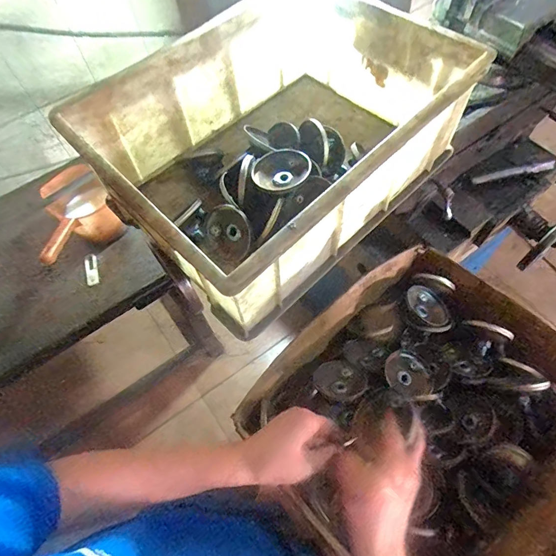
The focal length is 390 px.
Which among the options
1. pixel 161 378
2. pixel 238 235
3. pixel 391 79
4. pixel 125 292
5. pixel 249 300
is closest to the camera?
pixel 249 300

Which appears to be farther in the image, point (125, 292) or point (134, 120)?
point (125, 292)

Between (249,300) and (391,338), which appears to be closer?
(249,300)

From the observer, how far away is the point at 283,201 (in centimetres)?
51.1

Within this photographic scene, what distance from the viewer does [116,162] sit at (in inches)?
22.96

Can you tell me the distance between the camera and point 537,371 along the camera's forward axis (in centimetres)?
59.6

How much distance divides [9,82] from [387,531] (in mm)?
1615

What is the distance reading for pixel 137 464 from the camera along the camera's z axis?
376 mm

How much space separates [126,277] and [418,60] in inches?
29.35

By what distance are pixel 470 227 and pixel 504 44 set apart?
12.29 inches

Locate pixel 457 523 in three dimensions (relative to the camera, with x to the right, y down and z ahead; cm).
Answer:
(24.2, 33.2, 50.9)

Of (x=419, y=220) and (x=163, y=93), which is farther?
(x=419, y=220)

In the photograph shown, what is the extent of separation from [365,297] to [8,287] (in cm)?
85.7

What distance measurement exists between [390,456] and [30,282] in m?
0.941

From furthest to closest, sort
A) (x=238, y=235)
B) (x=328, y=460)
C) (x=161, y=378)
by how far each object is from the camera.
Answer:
(x=161, y=378), (x=238, y=235), (x=328, y=460)

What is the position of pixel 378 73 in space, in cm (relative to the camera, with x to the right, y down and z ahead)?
(15.8, -32.2, 62.0)

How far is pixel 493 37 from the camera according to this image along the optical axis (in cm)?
65.6

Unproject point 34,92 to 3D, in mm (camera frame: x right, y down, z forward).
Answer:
(-818, -623, 1327)

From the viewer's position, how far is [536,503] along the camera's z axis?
491mm

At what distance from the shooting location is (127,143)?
57.1cm

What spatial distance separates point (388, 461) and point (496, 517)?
0.895 feet

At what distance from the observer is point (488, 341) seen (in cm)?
61.3

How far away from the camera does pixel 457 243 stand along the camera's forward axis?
0.795 meters
